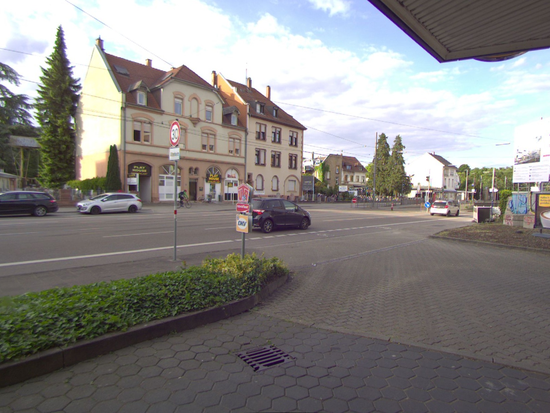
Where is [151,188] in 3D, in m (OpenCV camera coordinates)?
(-12.79, -1.83, 35.65)

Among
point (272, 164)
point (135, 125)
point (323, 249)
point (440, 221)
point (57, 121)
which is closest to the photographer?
point (323, 249)

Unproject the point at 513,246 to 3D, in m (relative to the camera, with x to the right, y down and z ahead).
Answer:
(7.21, 1.16, 9.96)

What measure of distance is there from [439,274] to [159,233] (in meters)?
9.96

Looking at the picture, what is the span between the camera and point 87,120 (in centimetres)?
3812

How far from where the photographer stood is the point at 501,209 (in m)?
21.9

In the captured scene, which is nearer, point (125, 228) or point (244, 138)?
point (125, 228)

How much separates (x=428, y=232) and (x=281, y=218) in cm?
639

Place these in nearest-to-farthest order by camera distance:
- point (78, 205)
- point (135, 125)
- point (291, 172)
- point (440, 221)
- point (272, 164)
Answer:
point (440, 221), point (78, 205), point (135, 125), point (272, 164), point (291, 172)

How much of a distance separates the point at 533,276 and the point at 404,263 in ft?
8.38

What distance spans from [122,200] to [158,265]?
2028 centimetres

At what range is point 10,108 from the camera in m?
66.1

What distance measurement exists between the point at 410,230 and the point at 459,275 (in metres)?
9.77

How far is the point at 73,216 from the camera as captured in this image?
65.4ft

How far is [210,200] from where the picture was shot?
39465 mm

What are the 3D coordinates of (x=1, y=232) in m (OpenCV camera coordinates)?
(-9.81, 0.88, 12.54)

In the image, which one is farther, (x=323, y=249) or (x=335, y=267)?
(x=323, y=249)

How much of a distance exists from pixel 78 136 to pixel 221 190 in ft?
56.8

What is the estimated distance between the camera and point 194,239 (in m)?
12.0

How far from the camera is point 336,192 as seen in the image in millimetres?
62529

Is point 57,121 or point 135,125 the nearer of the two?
point 135,125

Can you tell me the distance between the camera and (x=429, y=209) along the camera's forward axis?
30350 mm

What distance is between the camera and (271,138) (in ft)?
160
